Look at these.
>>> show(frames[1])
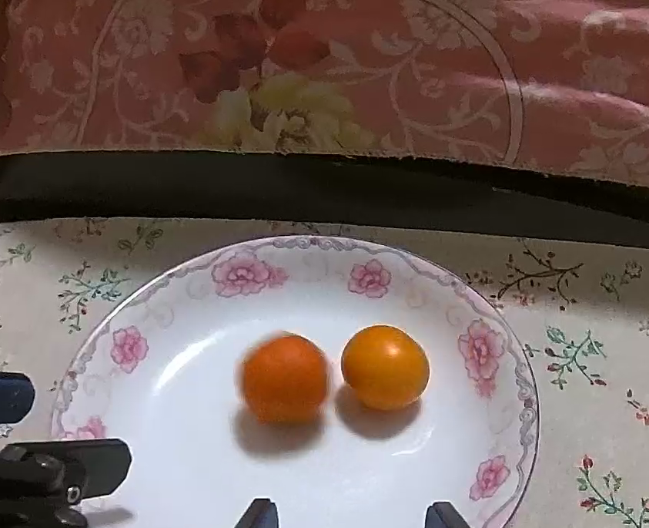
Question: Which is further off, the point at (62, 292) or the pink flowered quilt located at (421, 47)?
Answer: The point at (62, 292).

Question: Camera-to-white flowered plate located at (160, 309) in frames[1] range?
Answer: 25.1 cm.

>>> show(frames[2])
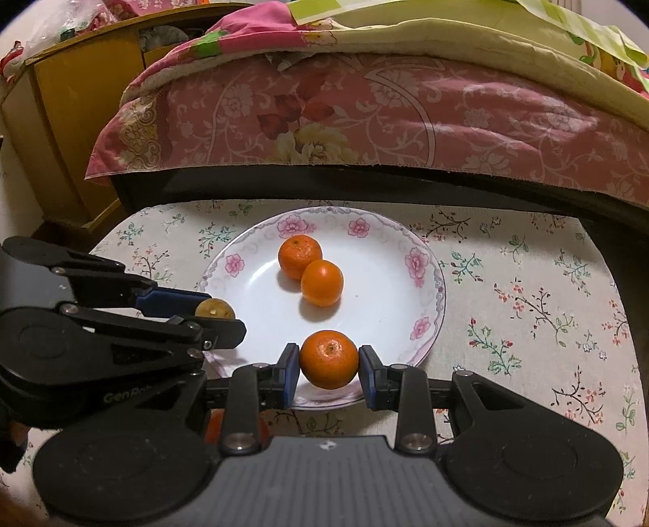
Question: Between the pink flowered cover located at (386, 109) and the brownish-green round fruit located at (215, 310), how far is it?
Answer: 22.1 cm.

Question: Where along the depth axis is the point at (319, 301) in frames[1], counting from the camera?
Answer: 26.7 cm.

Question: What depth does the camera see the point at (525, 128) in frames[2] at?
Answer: 20.1 cm.

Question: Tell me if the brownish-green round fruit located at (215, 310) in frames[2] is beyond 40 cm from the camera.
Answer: No.

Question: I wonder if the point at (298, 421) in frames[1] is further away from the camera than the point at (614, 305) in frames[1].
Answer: No.

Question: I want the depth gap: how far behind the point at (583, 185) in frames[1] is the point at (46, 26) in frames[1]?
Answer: 4.2 cm.

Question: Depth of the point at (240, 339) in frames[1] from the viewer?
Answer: 25.7 cm.

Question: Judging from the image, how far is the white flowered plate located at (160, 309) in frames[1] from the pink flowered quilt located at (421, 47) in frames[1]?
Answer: 17.2 cm.

